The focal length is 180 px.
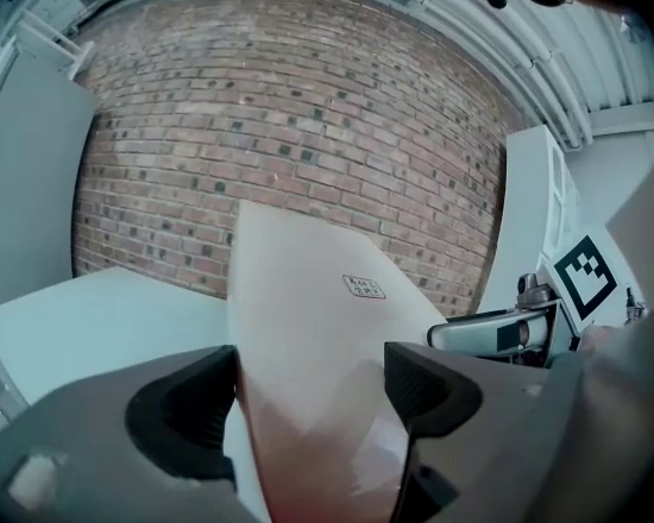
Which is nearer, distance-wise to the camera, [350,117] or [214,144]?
[214,144]

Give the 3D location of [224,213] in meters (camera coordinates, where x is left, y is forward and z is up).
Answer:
(0.353, 0.550, 0.169)

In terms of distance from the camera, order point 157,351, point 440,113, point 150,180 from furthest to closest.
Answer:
point 440,113, point 150,180, point 157,351

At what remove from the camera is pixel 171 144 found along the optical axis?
0.451m

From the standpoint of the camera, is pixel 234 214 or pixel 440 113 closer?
pixel 234 214

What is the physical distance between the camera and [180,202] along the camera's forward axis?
50.6cm

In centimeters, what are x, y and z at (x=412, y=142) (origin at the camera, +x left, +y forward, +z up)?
(-35.8, 63.0, 48.6)

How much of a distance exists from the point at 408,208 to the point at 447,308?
55.6cm

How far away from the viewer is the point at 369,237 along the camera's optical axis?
672 mm

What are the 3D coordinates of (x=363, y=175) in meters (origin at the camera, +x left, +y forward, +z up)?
(-0.137, 0.620, 0.315)

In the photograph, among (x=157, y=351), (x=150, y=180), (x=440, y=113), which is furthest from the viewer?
(x=440, y=113)

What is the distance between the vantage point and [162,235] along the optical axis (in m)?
0.512

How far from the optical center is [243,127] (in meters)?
0.501

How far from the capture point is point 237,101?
0.471 meters

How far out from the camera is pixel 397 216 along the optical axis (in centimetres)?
67.8

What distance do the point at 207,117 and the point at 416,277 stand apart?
1052 mm

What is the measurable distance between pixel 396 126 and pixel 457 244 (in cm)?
58.7

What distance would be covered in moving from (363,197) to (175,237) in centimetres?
71.3

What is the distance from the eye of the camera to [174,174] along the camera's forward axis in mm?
479

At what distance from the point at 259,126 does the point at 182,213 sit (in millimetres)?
418

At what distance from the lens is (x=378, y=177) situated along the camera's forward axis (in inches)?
24.93

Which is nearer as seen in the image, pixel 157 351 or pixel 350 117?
pixel 157 351

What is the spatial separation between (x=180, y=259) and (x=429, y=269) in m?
1.029
